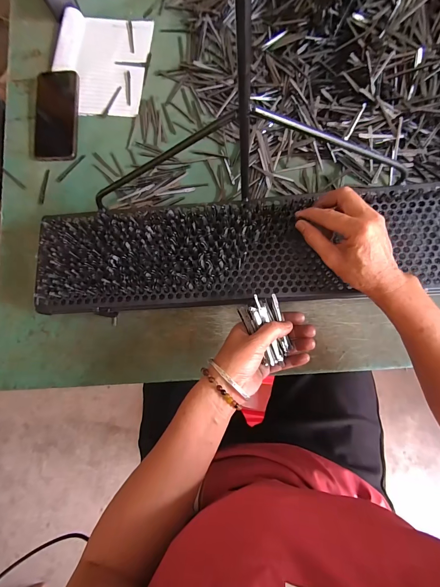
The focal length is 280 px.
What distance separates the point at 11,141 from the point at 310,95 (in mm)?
531

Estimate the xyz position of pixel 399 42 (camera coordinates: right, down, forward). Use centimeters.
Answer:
(26.8, -37.6, 41.8)

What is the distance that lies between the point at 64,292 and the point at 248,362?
27.0 cm

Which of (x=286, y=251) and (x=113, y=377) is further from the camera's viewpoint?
(x=113, y=377)

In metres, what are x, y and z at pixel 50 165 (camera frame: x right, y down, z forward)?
(-0.304, -0.229, 0.499)

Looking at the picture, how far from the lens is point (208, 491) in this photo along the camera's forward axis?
330mm

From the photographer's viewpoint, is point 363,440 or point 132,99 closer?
point 363,440

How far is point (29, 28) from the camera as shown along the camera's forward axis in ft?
1.82

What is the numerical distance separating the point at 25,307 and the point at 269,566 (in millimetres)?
479

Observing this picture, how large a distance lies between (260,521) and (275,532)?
0.01 meters

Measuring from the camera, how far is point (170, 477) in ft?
0.94

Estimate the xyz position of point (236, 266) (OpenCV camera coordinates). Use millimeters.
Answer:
(23, -36, 376)

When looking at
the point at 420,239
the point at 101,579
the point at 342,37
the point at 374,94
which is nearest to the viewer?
the point at 101,579

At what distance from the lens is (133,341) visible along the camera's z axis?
44.1cm

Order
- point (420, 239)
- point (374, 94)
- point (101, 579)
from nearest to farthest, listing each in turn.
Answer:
point (101, 579) < point (420, 239) < point (374, 94)

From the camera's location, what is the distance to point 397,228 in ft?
1.21

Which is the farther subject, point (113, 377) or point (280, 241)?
point (113, 377)

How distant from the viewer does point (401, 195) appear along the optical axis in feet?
1.22

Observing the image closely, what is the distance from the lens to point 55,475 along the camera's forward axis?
1.03 metres

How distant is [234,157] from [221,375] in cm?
36.7

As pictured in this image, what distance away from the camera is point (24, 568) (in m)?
1.03

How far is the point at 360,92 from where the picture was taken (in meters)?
0.42

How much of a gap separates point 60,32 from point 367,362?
794mm
